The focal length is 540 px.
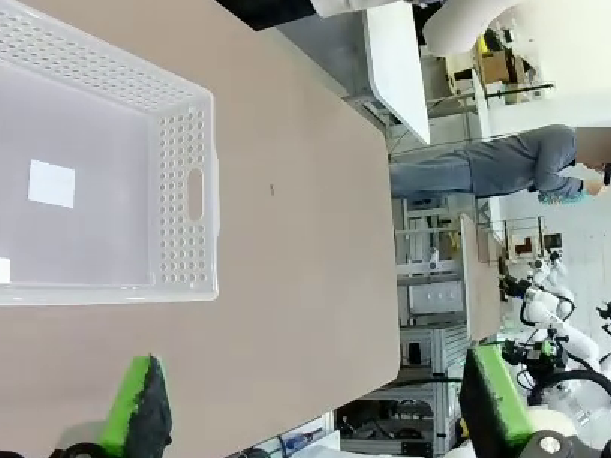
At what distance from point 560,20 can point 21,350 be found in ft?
14.977

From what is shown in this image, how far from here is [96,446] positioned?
0.103 metres

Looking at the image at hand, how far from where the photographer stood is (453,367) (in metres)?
2.477

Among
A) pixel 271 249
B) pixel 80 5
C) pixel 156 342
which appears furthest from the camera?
pixel 271 249

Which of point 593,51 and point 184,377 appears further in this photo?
point 593,51

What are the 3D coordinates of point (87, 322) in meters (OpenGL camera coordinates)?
(-0.195, -0.086, -0.457)

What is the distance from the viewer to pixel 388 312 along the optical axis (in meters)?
1.168

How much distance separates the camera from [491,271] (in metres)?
2.948

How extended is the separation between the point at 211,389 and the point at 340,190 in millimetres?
496

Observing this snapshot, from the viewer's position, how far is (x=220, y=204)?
0.659m

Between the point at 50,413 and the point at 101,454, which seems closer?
the point at 101,454

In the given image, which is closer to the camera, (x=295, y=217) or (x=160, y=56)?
(x=160, y=56)

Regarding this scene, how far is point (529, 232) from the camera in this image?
411.7cm

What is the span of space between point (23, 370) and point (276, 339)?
40.2cm

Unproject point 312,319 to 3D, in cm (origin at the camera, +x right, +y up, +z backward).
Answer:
(1.1, -14.3, -84.5)

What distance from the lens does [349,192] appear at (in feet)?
3.382

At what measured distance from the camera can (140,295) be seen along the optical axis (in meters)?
0.424

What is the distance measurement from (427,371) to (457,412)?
264 mm

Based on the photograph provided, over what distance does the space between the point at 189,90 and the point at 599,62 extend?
4402 millimetres

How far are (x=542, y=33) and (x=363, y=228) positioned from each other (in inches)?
150.64

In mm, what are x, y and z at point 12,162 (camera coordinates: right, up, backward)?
(-241, 52, -400)

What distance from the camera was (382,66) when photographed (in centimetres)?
145.4

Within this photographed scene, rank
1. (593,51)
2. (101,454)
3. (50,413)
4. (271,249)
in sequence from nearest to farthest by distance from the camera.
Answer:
(101,454) < (50,413) < (271,249) < (593,51)
